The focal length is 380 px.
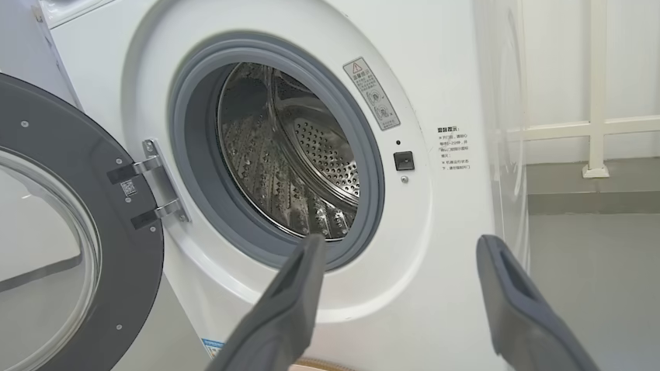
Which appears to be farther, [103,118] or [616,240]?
[616,240]

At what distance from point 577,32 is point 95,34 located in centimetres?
98.8

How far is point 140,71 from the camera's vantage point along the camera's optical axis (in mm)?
531

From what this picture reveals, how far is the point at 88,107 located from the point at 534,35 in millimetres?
965

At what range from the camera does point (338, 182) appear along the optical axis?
816 mm

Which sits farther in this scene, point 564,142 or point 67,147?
point 564,142

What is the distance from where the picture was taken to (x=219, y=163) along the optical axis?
1.981 feet

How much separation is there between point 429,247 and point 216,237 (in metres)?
0.34

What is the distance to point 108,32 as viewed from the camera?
19.87 inches

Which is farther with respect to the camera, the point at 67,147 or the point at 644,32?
the point at 644,32

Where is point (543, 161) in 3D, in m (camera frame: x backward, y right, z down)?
(-1.021, 0.616, -0.069)

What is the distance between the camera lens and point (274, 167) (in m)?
0.79

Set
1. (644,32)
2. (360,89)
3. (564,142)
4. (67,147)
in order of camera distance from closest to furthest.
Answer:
(360,89) < (67,147) < (644,32) < (564,142)

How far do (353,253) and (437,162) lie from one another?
0.19 metres

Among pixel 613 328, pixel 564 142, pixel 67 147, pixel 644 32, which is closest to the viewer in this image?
pixel 67 147

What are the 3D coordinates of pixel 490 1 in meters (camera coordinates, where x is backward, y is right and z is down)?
(-0.343, 0.153, -0.178)

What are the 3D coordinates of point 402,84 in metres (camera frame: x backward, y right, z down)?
(-0.347, 0.067, -0.095)

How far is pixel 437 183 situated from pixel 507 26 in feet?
0.82

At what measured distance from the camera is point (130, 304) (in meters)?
0.57

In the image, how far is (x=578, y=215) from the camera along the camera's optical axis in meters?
0.94

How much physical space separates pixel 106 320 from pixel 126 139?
0.814 ft

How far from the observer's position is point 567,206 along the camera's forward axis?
3.054 feet

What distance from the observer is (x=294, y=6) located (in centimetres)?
38.1
